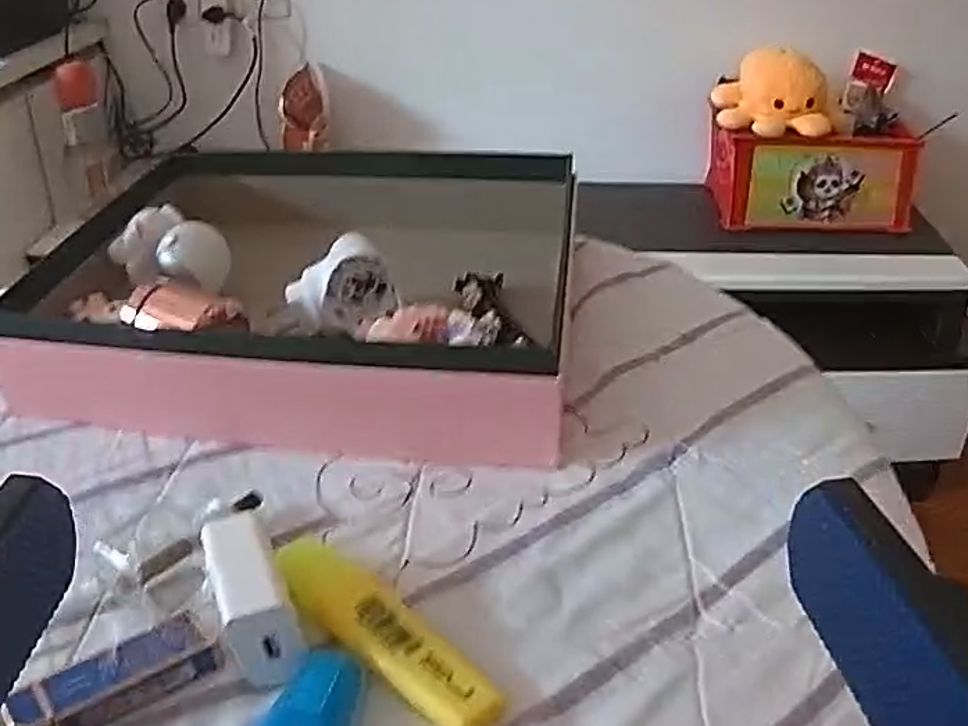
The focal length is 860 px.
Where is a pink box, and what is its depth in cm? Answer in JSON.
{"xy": [445, 217], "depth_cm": 56.9}
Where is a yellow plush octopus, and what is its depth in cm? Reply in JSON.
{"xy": [777, 92], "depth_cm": 120.5}
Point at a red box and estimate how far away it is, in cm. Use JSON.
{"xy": [785, 186], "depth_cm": 124.6}
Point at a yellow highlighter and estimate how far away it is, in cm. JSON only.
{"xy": [329, 587], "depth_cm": 28.2}
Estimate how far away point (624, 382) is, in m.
0.406
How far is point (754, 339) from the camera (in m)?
0.431
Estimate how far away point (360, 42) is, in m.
1.471
